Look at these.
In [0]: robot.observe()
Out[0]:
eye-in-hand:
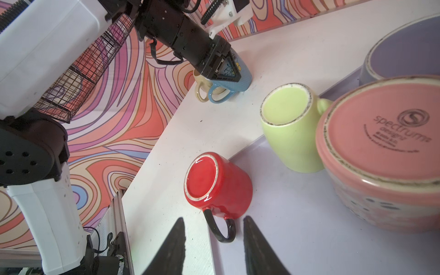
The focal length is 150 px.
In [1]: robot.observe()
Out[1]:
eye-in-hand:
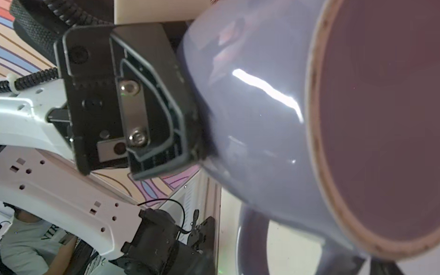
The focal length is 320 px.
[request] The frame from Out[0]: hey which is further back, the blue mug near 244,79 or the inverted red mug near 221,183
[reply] The blue mug.
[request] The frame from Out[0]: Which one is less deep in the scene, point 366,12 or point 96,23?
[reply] Point 96,23.
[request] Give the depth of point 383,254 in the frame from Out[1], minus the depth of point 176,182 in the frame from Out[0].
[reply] -35 cm.
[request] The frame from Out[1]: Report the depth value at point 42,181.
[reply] 46 cm.
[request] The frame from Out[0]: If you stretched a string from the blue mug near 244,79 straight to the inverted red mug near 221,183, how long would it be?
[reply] 25 cm.
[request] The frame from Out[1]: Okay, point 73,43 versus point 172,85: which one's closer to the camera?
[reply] Point 172,85.
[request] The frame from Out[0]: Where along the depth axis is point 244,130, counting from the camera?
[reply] 34 cm.
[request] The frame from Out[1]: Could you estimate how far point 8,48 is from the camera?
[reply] 73 cm.
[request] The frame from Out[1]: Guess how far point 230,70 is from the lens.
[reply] 8 cm.
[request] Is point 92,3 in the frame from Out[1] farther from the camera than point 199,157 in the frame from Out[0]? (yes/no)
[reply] No.
